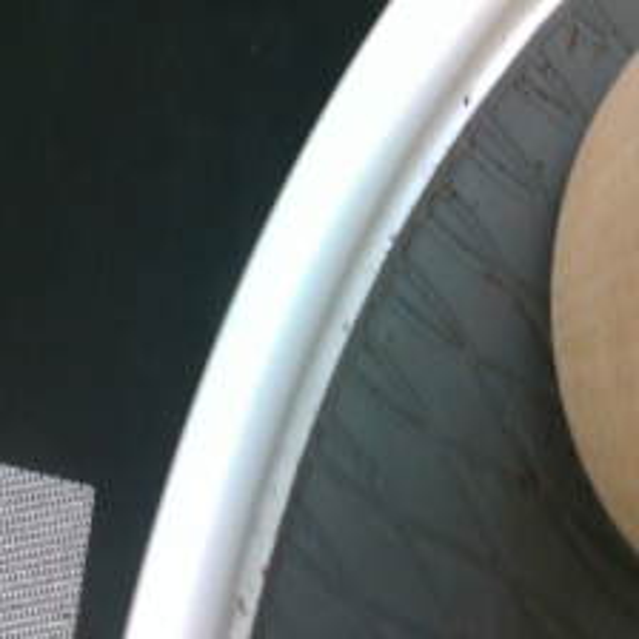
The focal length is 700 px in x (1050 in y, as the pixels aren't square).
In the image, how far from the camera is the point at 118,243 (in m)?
0.294

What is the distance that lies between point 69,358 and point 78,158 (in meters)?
0.057

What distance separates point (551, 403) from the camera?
0.356ft

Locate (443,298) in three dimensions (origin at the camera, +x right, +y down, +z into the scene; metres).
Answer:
(0.018, -0.002, 0.110)

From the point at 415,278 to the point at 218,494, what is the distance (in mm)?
37

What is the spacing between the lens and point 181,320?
29.0cm

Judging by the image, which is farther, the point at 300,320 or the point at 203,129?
the point at 203,129

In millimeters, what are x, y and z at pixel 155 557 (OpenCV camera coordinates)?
(-26, 23, 103)

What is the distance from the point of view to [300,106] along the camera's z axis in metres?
0.298

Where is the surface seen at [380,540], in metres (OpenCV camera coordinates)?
(0.008, 0.023, 0.108)

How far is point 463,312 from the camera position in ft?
0.359

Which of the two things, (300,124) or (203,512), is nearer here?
(203,512)

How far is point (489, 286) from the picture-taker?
11.0 cm

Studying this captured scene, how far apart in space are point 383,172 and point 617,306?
0.040 meters

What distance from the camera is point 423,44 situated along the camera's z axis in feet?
0.355

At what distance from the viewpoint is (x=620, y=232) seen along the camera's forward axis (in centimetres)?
7.8

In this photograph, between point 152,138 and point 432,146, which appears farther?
point 152,138

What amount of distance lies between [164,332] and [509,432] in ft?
0.673

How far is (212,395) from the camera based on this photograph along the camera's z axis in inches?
4.14

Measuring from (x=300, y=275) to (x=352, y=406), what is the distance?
0.052 feet

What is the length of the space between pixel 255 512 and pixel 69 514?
0.204 m
